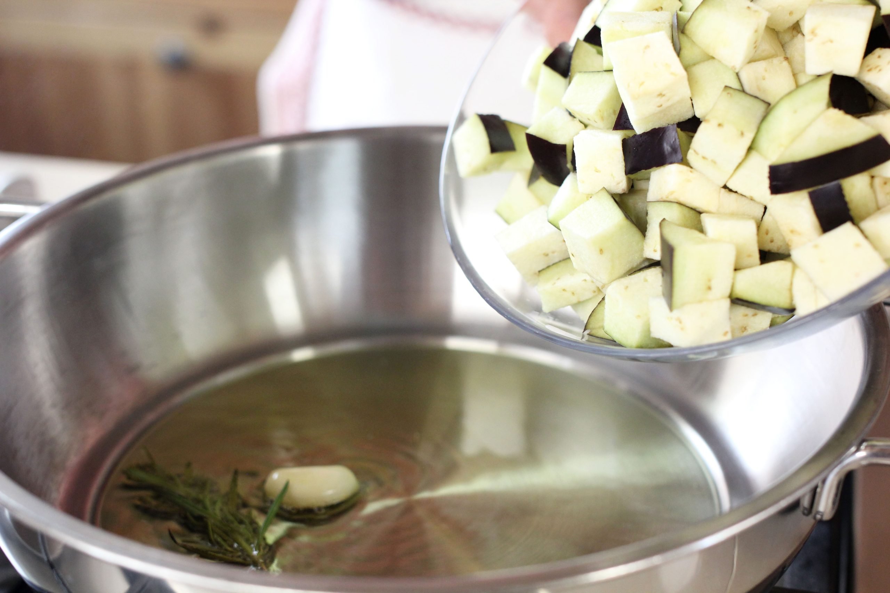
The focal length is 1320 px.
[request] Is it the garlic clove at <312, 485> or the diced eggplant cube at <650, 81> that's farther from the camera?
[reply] the garlic clove
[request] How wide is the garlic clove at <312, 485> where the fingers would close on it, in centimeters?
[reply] 1.3cm
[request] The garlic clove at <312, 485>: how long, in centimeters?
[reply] 2.9cm
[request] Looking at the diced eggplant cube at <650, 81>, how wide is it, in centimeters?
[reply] 1.9cm
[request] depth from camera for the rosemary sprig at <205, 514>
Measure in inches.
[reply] 15.6in
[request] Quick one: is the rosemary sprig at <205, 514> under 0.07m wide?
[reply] yes
